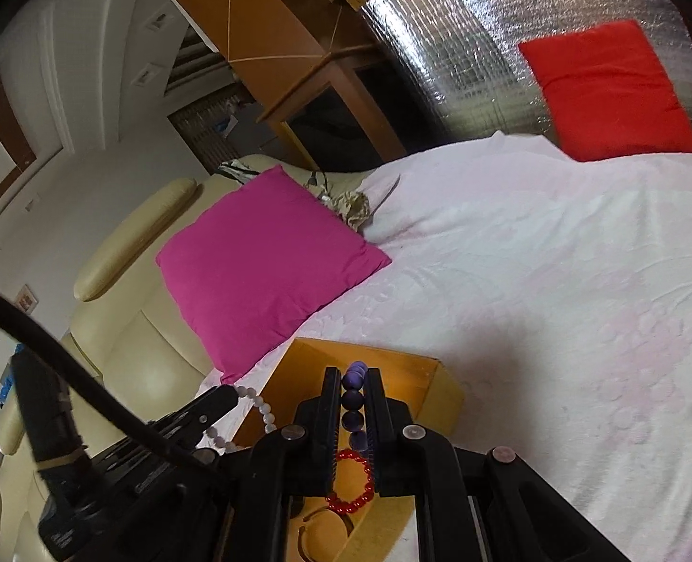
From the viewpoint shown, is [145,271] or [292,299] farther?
[145,271]

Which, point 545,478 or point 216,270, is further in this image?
point 216,270

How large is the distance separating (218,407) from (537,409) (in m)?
0.24

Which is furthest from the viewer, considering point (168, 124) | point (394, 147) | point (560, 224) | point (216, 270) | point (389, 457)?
point (168, 124)

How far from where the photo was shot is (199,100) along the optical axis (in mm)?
3487

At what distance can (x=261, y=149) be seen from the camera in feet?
12.65

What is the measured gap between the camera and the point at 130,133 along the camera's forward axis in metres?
2.87

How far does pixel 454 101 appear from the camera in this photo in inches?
29.65

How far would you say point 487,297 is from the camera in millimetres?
299

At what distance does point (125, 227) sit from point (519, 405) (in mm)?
909

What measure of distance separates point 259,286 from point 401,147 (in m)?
0.60

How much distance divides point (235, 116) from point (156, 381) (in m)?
4.18

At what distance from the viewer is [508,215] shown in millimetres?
398

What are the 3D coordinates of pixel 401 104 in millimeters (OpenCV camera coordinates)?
(174, -569, 804)

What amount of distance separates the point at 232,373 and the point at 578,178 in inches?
27.21

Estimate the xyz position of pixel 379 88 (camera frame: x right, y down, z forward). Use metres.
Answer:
(0.102, -0.595, 0.754)

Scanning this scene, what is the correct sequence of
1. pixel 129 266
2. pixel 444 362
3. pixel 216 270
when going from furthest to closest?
1. pixel 129 266
2. pixel 216 270
3. pixel 444 362

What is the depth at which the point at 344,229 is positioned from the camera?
1.784ft

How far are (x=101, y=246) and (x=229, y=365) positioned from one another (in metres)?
0.55

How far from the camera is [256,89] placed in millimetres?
857

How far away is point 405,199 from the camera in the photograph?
55.4 cm

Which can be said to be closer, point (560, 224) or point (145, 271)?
point (560, 224)

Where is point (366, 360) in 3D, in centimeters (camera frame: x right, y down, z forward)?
(2.0, 7.5, 27.0)
